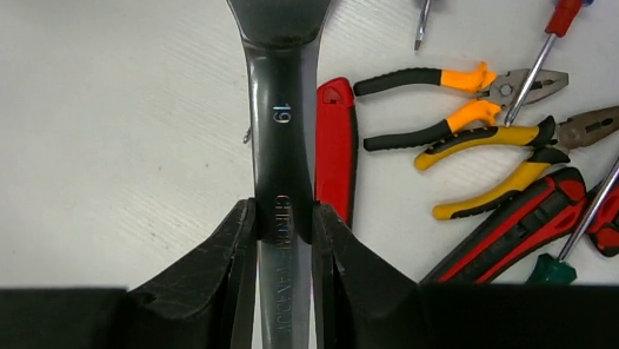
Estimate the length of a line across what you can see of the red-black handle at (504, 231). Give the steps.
Physical span ≈ 3.4 cm
Opposite edges: (492, 213), (521, 256)
Span in pixels = √((521 − 492)² + (256 − 213)²) = 52 px
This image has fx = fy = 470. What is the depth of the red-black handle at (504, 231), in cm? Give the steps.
Distance = focal length × physical span ÷ span in pixels = 470 × 3.4 ÷ 52 = 30.7 cm
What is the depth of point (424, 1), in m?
0.33
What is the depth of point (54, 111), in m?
0.38
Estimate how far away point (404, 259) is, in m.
0.34
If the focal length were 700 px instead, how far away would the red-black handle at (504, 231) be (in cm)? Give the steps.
Distance = focal length × physical span ÷ span in pixels = 700 × 3.4 ÷ 52 = 45.8 cm
